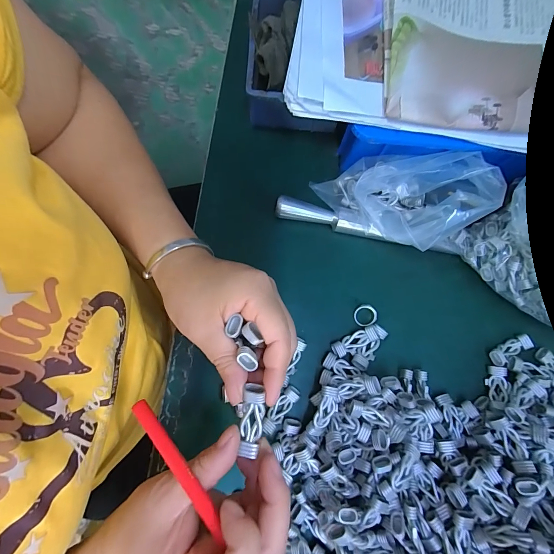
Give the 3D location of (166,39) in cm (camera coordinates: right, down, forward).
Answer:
(-45.3, -97.2, 125.0)

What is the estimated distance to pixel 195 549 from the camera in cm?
16.4

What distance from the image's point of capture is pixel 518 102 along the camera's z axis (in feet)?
0.761

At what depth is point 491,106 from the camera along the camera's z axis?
9.16 inches

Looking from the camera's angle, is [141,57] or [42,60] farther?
[141,57]

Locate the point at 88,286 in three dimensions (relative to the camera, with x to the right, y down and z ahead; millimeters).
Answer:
(-106, 6, 172)

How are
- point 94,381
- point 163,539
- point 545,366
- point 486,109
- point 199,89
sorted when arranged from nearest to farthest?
point 163,539 < point 94,381 < point 486,109 < point 545,366 < point 199,89

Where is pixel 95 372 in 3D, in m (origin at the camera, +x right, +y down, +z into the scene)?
(-0.113, 0.059, 0.189)

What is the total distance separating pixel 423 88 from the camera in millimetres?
232

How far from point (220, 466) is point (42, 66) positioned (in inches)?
11.43

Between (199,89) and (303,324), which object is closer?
(303,324)

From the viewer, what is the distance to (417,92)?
23.1cm

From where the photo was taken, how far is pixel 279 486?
0.576ft

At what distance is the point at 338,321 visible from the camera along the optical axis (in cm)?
29.7

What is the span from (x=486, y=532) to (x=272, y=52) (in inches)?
16.61

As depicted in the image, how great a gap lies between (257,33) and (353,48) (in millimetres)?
96

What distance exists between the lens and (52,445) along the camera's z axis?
16.9cm

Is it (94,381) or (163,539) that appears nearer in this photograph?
(163,539)

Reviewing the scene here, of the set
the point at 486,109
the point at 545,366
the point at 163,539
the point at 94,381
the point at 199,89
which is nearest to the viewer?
the point at 163,539

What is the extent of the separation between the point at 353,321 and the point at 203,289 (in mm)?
162

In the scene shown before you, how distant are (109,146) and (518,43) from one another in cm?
33.3

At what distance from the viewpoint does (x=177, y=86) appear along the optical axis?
1193 mm

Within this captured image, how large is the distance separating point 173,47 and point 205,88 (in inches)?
10.27
